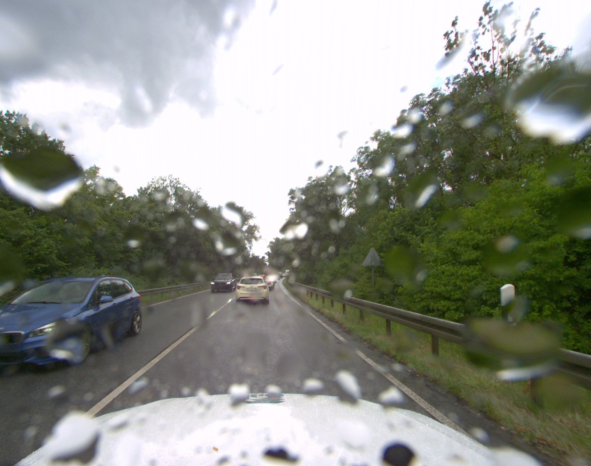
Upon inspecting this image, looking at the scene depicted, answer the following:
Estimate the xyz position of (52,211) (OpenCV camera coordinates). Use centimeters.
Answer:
(-1472, -136, 1807)

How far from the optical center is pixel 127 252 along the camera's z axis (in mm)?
24463

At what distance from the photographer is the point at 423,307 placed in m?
9.08

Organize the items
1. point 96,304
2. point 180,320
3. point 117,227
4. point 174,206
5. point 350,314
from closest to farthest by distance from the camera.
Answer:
point 96,304 → point 180,320 → point 350,314 → point 117,227 → point 174,206

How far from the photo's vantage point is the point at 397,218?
1371 cm

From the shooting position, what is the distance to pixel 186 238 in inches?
1397

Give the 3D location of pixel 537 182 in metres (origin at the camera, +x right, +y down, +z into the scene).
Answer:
(4.99, -0.98, 7.75)

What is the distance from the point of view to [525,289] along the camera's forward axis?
6.72 metres

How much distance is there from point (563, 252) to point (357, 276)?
11309mm

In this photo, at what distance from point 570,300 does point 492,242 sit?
65.9 inches

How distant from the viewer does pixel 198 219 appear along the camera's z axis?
42.7m

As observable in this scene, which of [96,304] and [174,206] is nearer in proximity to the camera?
[96,304]

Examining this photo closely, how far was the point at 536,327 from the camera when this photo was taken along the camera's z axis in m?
6.04

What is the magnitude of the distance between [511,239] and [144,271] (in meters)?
26.7

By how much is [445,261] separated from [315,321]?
13.2ft

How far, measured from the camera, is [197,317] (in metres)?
11.0

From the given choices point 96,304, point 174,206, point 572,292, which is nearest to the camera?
point 96,304

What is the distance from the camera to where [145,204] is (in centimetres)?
3110

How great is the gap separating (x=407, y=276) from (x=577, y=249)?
4441mm

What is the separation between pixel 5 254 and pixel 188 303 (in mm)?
8400

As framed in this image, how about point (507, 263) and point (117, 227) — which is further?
point (117, 227)

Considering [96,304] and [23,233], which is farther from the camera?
[23,233]

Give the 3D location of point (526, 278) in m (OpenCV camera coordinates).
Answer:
(4.49, 0.94, 7.05)
